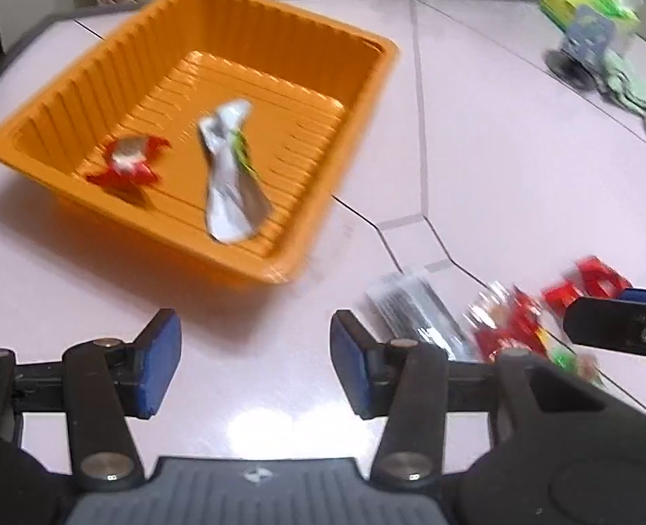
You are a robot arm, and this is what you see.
Q1. How far is pixel column 46, row 9 from pixel column 350, row 235 in cm?
A1. approximately 128.2 cm

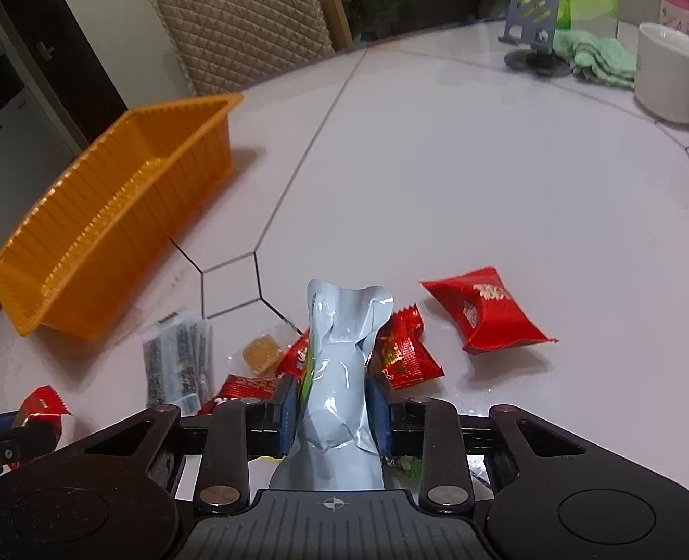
Q2. How far is pixel column 297, row 368 from pixel column 165, row 249 in cm?
A2. approximately 19.4 cm

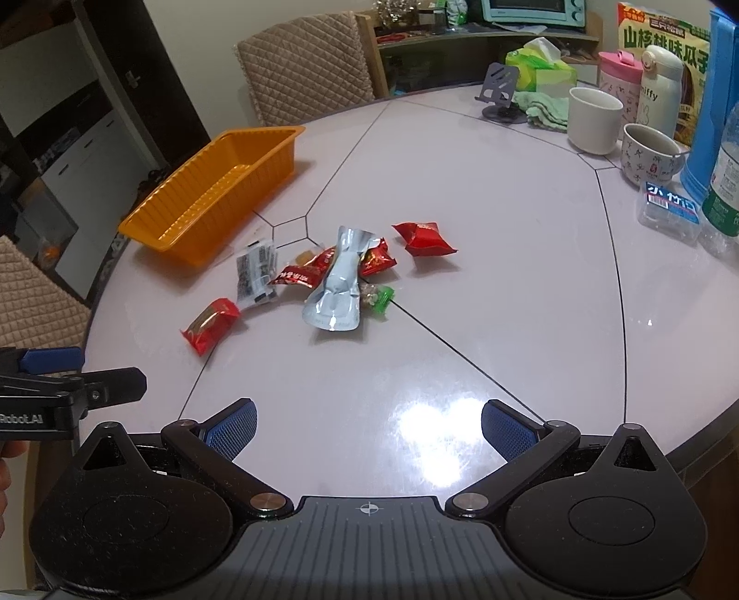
Q3. How far is pixel column 433, row 566 from pixel column 530, row 51 in cm?
A3. approximately 76.4 cm

